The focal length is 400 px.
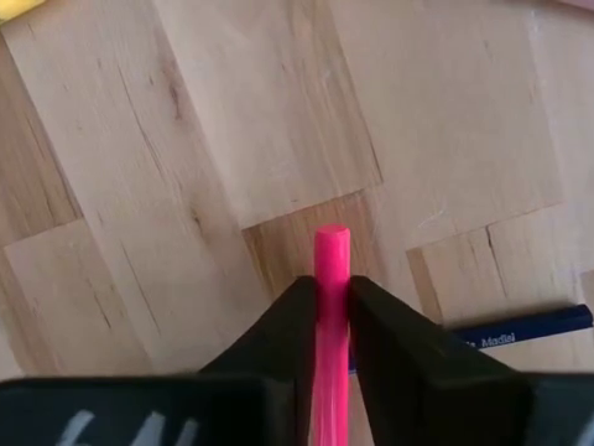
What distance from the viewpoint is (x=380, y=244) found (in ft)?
0.39

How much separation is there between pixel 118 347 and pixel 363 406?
8.2cm

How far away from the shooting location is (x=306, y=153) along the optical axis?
0.377 feet

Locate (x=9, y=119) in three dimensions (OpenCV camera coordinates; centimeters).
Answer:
(-8.5, -3.0, 11.7)

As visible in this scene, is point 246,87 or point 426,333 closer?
point 426,333

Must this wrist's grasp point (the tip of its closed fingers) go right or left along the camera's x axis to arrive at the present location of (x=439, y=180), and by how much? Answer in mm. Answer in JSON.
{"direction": "right", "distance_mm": 30}

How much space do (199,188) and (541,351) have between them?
0.378 feet

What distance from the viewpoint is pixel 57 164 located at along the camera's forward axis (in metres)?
0.12

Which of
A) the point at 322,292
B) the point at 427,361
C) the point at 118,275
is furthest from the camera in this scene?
the point at 118,275

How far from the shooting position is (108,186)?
0.393 ft

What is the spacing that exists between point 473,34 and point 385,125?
0.03 m

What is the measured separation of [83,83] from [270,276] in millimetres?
78

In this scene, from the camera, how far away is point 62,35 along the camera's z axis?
112mm

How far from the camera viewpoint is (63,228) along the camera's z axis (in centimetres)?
12.3

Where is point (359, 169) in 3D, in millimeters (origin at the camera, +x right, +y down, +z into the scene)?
(18, -15, 115)

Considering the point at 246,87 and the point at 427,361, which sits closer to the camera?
the point at 427,361

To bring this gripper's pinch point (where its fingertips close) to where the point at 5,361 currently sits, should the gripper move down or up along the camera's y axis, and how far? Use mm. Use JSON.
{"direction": "down", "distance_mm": 28}

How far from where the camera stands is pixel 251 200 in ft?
0.39

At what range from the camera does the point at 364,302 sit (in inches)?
3.46

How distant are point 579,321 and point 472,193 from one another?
0.158 ft

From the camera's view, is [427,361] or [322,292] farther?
[322,292]

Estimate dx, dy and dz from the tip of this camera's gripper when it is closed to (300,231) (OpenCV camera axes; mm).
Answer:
(-10, -16, 10)

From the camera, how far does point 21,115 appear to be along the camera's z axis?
11.7cm

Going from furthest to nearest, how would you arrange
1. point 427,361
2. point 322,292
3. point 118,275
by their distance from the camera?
point 118,275, point 322,292, point 427,361

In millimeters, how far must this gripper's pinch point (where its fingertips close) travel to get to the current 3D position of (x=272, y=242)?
25

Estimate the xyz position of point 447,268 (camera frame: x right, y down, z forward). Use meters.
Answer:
(0.045, 0.013, 0.119)

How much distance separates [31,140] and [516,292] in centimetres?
15.1
